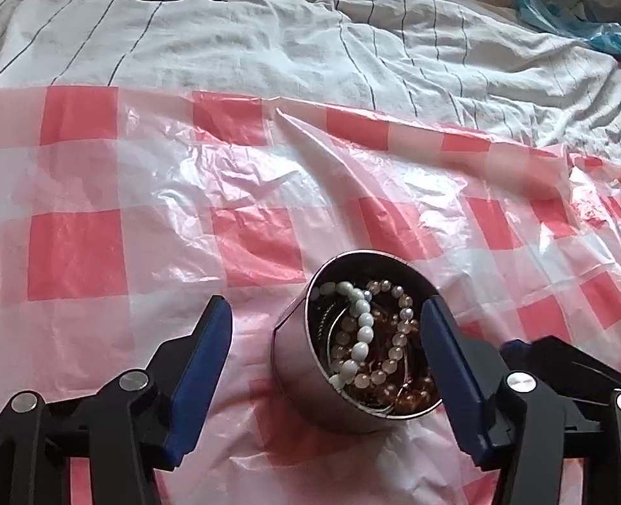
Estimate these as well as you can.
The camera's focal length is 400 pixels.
further back: the surface at column 386, row 89 or the round metal tin	The surface at column 386, row 89
estimated 3D distance, the surface at column 113, row 403 to the surface at column 208, row 20	39.7 cm
further back: the surface at column 63, row 344 or the pink checked plastic sheet at column 70, row 236	The pink checked plastic sheet at column 70, row 236
straight-line distance the surface at column 239, row 168 to the surface at column 488, row 304	20.5 cm
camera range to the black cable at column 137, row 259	Not in the image
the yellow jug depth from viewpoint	Not visible
